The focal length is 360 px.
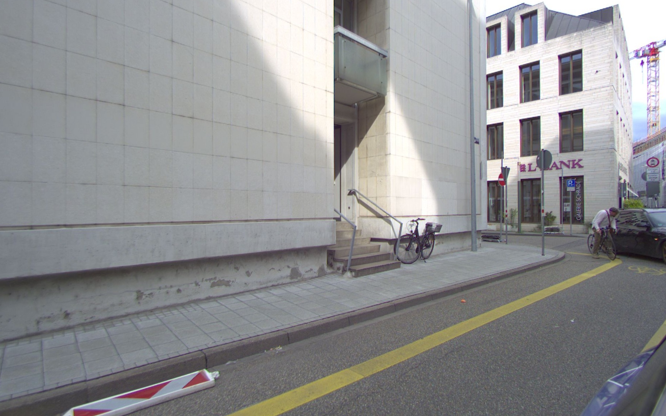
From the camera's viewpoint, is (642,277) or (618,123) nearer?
(642,277)

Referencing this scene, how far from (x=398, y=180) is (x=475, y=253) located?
12.2 ft

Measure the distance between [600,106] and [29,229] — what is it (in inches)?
1072

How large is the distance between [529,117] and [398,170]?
67.1 ft

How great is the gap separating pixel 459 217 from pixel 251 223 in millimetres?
7491

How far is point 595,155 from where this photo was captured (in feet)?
71.9

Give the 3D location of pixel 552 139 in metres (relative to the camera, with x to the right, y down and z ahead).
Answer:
(14.51, -4.32, 23.53)

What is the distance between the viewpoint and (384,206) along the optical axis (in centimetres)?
895

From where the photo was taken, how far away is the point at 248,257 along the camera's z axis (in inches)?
238

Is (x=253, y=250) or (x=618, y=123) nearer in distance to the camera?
(x=253, y=250)

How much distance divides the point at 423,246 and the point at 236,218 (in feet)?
19.0

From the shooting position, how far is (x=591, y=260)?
10.2 meters

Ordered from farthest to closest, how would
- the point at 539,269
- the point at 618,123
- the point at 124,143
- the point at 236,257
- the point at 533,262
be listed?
the point at 618,123 > the point at 533,262 > the point at 539,269 > the point at 236,257 > the point at 124,143

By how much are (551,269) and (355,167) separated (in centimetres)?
541

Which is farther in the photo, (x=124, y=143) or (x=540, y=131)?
(x=540, y=131)

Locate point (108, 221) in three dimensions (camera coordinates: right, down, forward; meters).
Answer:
(-2.85, 0.17, 4.53)

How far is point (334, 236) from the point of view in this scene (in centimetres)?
847

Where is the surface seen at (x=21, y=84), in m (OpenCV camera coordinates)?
(-3.47, -1.32, 3.95)

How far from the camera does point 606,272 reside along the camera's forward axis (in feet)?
26.9

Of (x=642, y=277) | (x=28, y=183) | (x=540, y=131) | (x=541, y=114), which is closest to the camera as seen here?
(x=28, y=183)

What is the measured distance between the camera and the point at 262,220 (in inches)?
240

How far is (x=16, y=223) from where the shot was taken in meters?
3.92

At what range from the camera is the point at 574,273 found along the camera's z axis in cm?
818
